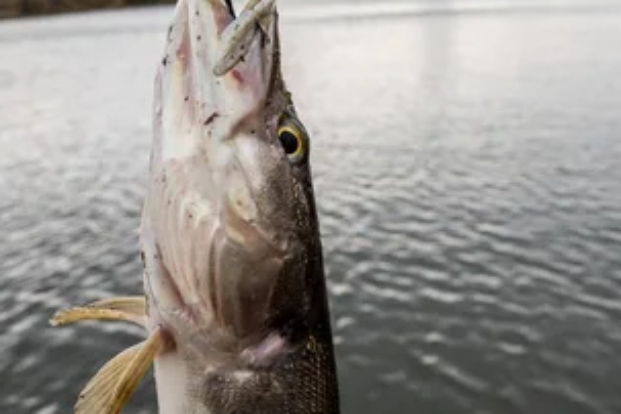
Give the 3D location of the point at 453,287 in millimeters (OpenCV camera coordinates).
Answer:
(2058, 1147, 10863)

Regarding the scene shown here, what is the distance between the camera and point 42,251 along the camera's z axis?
1341cm

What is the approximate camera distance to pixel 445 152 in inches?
694

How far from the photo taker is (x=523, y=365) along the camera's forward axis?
889 cm

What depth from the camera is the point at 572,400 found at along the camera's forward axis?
8184 mm

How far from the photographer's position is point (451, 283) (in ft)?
36.0

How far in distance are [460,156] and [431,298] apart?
7187 mm

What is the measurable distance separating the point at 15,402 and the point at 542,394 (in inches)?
234

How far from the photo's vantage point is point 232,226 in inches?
112

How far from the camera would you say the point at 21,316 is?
11120 mm

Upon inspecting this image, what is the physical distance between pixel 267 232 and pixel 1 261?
11.4 meters

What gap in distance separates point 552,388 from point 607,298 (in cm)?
223

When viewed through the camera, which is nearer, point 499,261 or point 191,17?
point 191,17

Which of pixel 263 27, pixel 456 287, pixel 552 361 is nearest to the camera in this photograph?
pixel 263 27

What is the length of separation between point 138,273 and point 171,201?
9618 millimetres

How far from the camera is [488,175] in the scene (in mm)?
15589

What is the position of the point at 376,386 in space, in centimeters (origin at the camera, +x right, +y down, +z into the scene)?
(76, 202, 883)

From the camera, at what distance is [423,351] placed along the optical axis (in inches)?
370

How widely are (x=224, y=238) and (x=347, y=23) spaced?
2038 inches

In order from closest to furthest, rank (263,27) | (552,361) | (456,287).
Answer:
(263,27), (552,361), (456,287)

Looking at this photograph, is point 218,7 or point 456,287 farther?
point 456,287

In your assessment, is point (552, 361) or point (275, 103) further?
point (552, 361)

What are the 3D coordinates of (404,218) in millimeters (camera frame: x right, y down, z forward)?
(1704, 193, 13610)
